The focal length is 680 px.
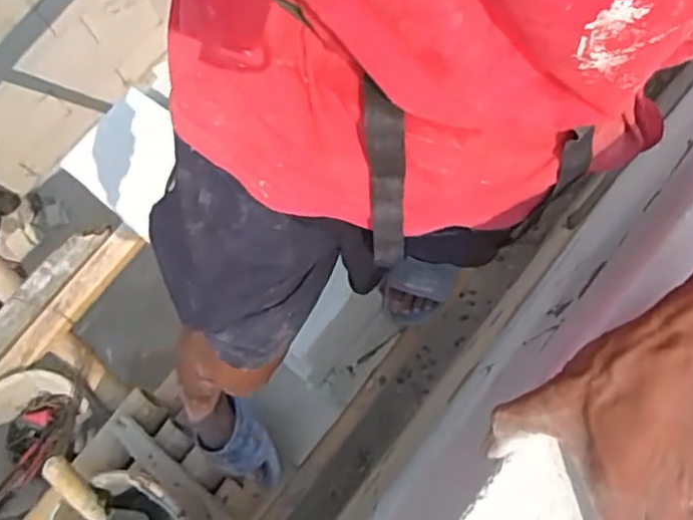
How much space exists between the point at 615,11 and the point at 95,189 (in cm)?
110.7

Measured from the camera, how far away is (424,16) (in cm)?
27.4

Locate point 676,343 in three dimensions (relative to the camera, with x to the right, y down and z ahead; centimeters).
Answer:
(16.1, 4.0, 33.6)

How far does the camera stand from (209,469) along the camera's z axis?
46.39 inches

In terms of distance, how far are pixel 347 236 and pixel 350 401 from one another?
2.280 ft

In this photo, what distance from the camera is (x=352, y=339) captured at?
1.219m

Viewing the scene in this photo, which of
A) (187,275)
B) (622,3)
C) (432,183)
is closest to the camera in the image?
(622,3)

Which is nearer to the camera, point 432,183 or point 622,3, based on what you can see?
point 622,3

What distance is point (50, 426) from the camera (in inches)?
54.19

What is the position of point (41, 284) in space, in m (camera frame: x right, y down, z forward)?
(-0.597, 0.044, 1.360)

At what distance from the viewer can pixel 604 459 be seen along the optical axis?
0.351 metres

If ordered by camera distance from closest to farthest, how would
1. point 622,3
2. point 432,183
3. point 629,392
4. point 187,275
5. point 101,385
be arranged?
1. point 622,3
2. point 629,392
3. point 432,183
4. point 187,275
5. point 101,385

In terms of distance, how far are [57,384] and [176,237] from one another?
90.2 centimetres

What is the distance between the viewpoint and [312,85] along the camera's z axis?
1.323ft

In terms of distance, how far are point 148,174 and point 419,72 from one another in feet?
3.247

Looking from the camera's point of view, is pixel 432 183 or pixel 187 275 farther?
pixel 187 275

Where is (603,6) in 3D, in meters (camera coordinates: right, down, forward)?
(0.094, -0.093, 0.242)

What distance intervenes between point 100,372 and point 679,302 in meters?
1.216

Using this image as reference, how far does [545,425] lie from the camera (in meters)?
0.377

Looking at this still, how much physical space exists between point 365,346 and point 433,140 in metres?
0.840

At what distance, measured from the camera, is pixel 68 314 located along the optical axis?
135.2 centimetres

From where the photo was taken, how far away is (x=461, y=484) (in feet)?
2.215
